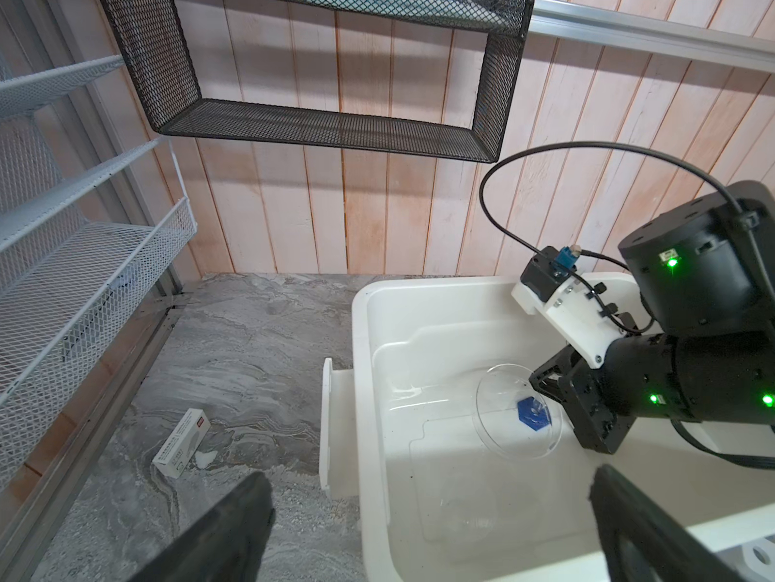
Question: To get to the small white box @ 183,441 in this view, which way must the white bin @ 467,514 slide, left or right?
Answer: left

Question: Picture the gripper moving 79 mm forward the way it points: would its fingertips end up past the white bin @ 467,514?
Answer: no

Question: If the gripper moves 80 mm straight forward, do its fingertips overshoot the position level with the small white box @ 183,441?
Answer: no

